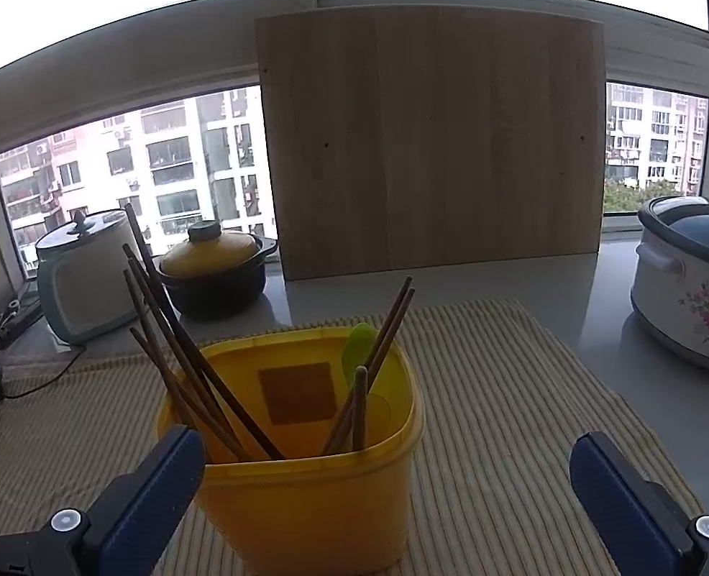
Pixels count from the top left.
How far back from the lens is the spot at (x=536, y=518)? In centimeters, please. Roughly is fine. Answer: Approximately 28 cm.
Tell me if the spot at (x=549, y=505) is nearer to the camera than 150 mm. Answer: No.
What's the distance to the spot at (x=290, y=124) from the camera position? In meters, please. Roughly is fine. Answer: Approximately 0.61 m.
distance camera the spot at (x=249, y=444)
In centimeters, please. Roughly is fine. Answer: Approximately 29 cm.
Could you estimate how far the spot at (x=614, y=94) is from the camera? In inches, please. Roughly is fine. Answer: Approximately 28 in.
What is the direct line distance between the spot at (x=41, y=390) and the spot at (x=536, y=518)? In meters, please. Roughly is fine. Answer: Approximately 0.58 m.
